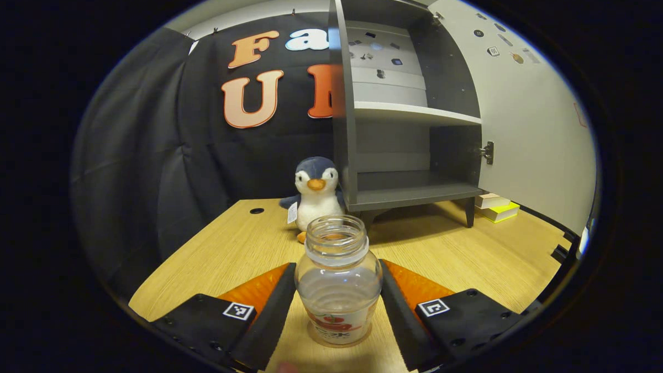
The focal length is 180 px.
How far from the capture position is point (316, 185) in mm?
364

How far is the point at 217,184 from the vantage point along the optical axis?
788mm

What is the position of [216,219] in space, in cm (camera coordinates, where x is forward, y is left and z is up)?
(54.6, 42.7, -13.8)

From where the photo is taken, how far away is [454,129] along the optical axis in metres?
0.408

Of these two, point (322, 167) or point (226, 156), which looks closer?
point (322, 167)

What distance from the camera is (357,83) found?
0.516 metres

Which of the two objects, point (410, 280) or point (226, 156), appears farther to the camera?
point (226, 156)

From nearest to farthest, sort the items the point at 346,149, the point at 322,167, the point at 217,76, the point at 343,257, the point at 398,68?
1. the point at 343,257
2. the point at 346,149
3. the point at 322,167
4. the point at 398,68
5. the point at 217,76

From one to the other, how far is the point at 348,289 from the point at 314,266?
0.029 m

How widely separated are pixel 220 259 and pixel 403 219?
51.5cm

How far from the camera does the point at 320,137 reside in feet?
2.383

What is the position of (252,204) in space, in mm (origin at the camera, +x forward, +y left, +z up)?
(716, 344, -88)

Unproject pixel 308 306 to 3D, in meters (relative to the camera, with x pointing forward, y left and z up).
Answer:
(0.106, 0.018, -0.105)

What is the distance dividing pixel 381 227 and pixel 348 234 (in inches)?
15.09

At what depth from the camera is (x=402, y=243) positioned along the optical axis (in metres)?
0.380

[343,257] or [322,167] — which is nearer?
[343,257]

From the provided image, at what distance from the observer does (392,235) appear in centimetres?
41.7

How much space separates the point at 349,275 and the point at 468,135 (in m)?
0.492

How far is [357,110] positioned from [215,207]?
0.886m

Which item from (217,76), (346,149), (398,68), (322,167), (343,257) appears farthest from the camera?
(217,76)

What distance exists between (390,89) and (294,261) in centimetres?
67.9

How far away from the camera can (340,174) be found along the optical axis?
1.412 ft

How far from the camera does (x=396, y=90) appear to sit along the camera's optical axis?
52.5 cm
